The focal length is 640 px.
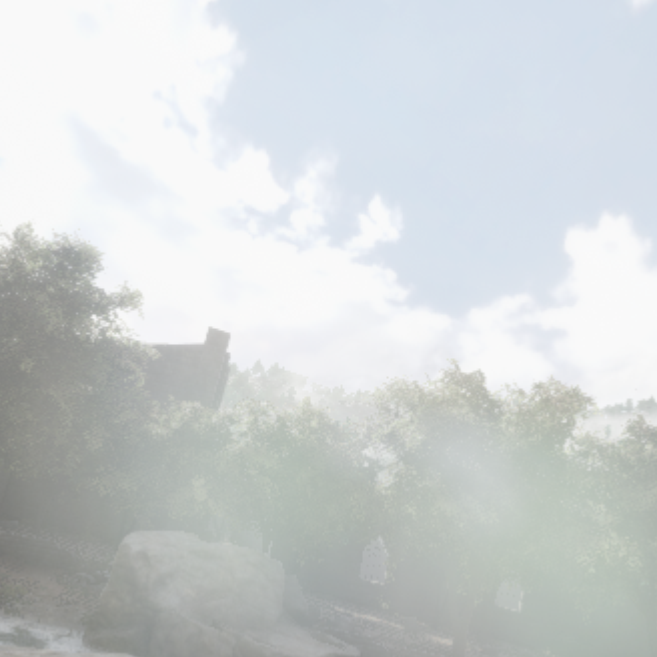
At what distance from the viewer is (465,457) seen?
2276 cm

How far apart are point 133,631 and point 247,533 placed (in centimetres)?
3768

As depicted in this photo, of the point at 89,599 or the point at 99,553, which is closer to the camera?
the point at 89,599

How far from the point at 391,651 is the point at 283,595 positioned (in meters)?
4.84

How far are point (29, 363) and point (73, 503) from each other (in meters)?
15.6

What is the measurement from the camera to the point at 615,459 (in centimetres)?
2512

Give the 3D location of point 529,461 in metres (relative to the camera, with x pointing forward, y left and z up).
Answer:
(22.68, -7.57, -5.09)

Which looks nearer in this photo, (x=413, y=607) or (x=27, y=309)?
(x=27, y=309)

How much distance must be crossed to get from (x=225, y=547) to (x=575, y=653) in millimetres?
24810

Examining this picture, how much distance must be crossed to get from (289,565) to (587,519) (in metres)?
20.4

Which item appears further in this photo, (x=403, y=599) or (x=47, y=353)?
(x=403, y=599)

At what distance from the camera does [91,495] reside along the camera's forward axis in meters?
38.5

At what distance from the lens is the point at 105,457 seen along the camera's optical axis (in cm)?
3290

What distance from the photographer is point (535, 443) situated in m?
22.0

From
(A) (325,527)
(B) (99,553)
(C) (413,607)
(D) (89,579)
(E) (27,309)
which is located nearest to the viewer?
(D) (89,579)

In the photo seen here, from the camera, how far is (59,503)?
38114 millimetres

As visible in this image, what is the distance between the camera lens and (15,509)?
3770 cm

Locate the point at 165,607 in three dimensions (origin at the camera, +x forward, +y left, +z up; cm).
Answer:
(1813, 455, -809)

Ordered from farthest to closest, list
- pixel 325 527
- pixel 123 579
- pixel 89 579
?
1. pixel 325 527
2. pixel 89 579
3. pixel 123 579

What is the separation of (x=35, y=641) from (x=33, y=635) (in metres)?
0.37

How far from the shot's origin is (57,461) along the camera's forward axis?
3106cm

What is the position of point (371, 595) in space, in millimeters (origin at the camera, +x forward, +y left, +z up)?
(36636, -2670, -16233)

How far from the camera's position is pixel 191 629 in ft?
57.0
